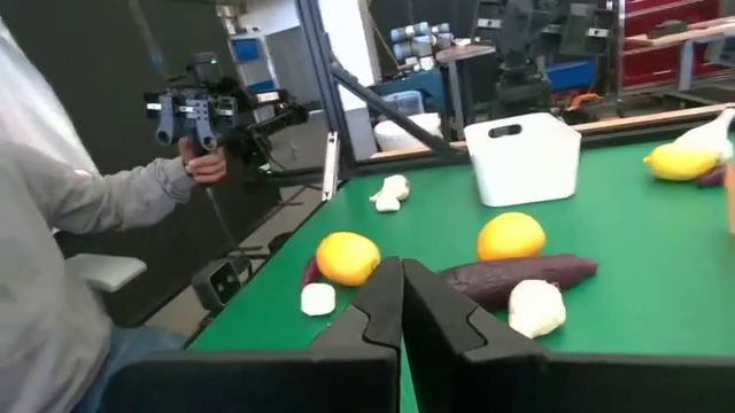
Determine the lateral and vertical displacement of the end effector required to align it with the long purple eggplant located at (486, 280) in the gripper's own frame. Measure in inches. right by 3.5 / down by 4.5
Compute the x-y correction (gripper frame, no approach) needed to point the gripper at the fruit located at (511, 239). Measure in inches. right by 5.0 / down by 3.9
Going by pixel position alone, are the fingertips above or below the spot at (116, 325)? above
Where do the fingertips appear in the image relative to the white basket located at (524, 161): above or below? below
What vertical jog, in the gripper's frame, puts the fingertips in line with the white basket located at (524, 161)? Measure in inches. down by 2.3
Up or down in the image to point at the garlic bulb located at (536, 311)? down
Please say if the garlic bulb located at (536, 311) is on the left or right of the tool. right
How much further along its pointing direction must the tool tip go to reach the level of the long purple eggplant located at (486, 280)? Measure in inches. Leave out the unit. 7.1
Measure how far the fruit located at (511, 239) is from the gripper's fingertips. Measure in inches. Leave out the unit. 10.9
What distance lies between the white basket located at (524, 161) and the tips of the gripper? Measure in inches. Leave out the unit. 16.8
